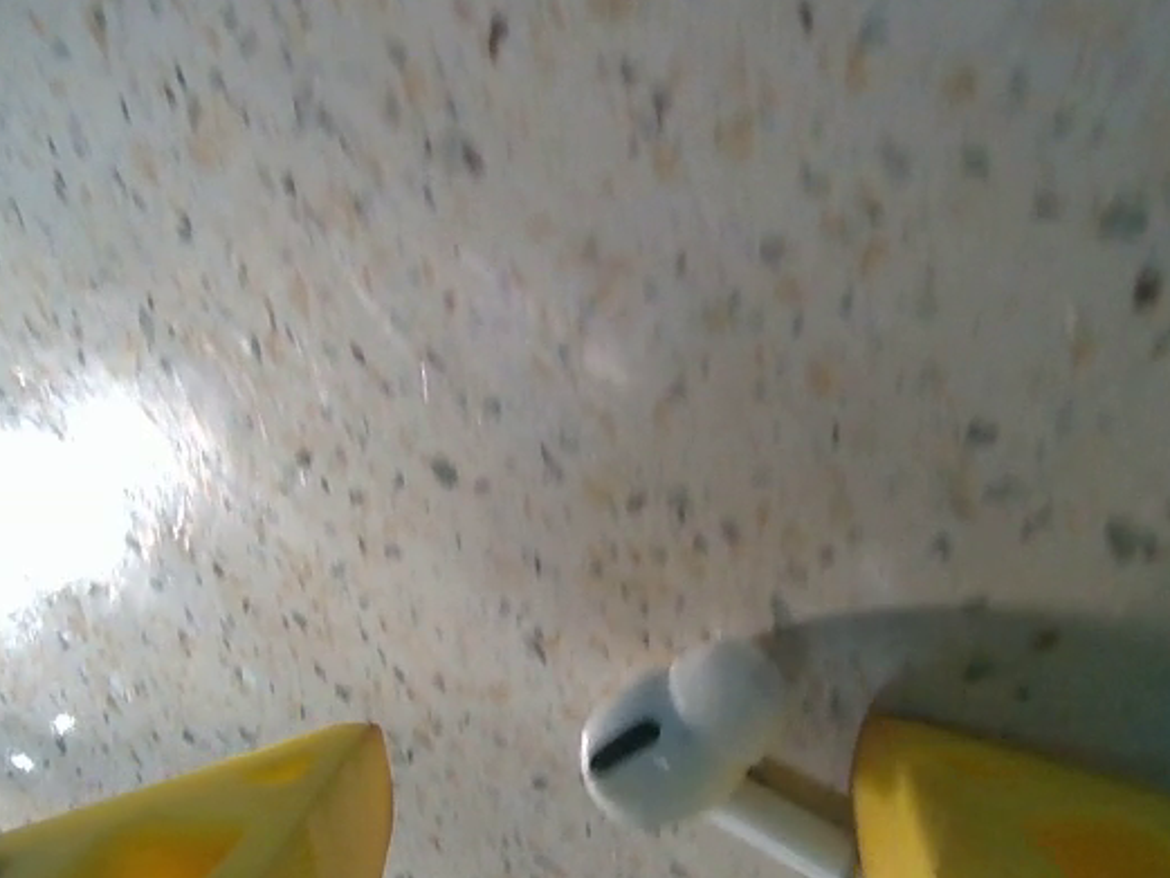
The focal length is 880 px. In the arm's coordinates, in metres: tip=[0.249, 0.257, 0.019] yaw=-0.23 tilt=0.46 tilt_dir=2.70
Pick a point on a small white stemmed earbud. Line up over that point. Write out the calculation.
Small white stemmed earbud: at (674, 746)
Going straight down, the gripper lands at: (622, 768)
Error right in the image ≈ 0.006 m
Error up in the image ≈ 0.005 m
Image right, in the arm's axes = (cos(yaw), sin(yaw)) = (cos(-0.23), sin(-0.23)) = (0.974, -0.228)
Image up, in the arm's axes = (-sin(yaw), cos(yaw)) = (0.228, 0.974)
Move = error right * image right + error up * image up = 0.006 * (0.974, -0.228) + 0.005 * (0.228, 0.974) = (0.007, 0.004) m
Target = tip + move = (0.249, 0.257) + (0.007, 0.004) = (0.256, 0.261) m
Distance to move = sqrt(0.007^2 + 0.004^2) = 0.008 m
Already lined up (within 0.02 m)? 0.008 < 0.02, so yes
